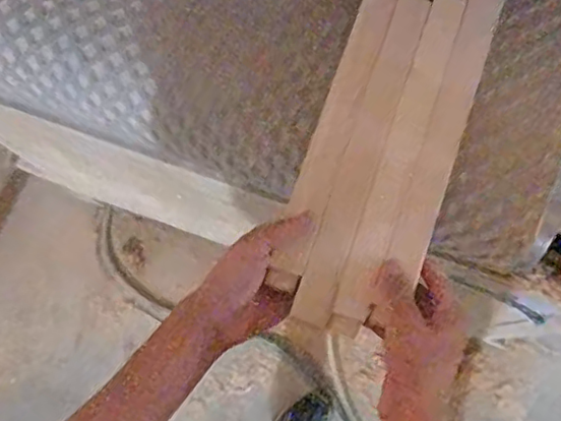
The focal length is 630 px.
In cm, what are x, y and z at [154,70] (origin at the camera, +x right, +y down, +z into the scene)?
(-11.6, -13.0, 58.7)

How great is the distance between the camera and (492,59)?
0.561 metres

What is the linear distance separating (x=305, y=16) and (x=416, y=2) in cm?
10.3

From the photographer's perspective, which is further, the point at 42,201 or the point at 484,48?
the point at 42,201

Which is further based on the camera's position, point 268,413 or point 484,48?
point 268,413

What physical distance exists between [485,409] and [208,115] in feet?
3.563

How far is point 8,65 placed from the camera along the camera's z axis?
61.7 cm

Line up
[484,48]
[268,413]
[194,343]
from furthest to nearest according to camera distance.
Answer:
[268,413], [484,48], [194,343]

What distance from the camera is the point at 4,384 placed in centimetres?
147.8

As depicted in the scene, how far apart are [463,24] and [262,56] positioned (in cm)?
18.6

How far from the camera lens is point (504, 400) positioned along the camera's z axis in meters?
1.378

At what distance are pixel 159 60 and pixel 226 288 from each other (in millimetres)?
230

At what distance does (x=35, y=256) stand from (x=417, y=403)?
95.0cm

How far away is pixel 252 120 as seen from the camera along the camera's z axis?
583mm

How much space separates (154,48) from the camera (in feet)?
1.942

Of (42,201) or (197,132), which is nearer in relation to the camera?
(197,132)

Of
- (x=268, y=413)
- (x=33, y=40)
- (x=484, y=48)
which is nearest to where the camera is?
(x=484, y=48)

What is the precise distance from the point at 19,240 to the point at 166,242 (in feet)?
1.120

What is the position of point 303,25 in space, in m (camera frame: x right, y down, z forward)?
(0.022, -0.174, 0.583)

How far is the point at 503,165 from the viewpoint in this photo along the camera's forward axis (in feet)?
1.805

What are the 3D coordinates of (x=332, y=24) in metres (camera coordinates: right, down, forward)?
(0.050, -0.173, 0.578)

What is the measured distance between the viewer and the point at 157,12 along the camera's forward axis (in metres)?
0.600

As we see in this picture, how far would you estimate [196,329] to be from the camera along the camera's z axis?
0.492 metres
